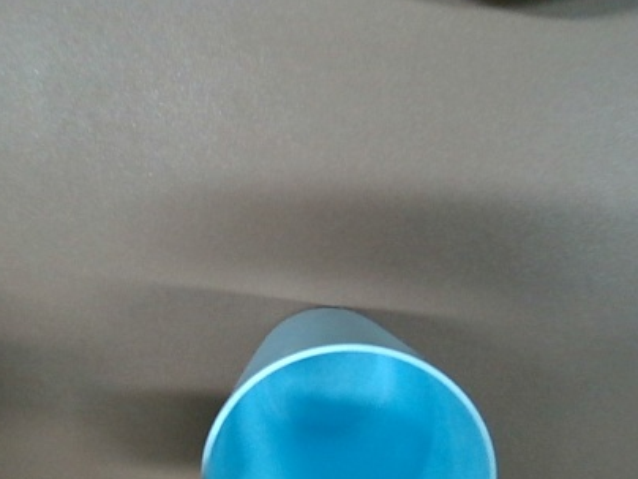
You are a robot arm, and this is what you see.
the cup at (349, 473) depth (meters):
0.216
